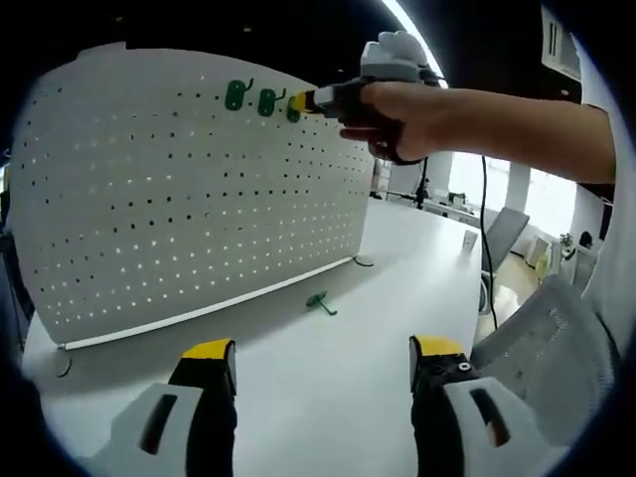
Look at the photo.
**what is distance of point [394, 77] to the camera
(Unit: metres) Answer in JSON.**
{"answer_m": 0.158}

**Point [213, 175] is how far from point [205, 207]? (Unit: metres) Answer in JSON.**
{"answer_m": 0.042}

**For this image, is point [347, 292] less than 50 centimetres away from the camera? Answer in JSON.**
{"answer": true}

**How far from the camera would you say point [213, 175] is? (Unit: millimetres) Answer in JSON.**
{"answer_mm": 235}

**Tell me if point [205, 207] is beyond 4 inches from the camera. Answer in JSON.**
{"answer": true}

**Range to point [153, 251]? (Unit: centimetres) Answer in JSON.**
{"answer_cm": 20.2}

